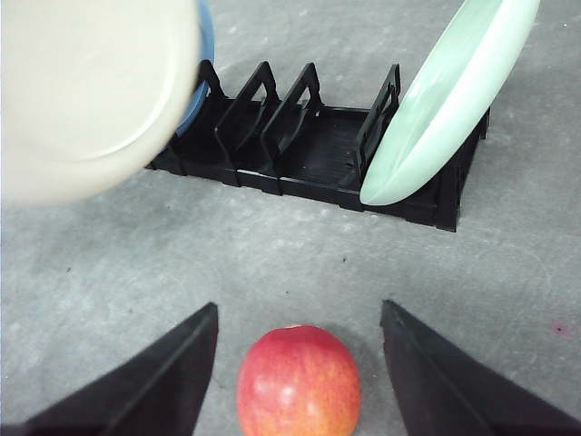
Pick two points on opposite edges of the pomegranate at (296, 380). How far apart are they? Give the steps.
Real size: about 7.4 cm
Opposite edges: (238, 380), (359, 380)
Size in the image = 359 - 238 = 121 px
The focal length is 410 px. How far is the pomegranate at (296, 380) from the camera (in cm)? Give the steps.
Distance from the camera = focal length * real size / size in the image = 410 * 7.4 / 121 = 25.1 cm
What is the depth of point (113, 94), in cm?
29.6
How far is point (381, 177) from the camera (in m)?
0.322
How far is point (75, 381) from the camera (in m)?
0.357
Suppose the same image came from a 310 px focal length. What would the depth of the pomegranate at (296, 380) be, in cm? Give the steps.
Distance from the camera = focal length * real size / size in the image = 310 * 7.4 / 121 = 19.0 cm
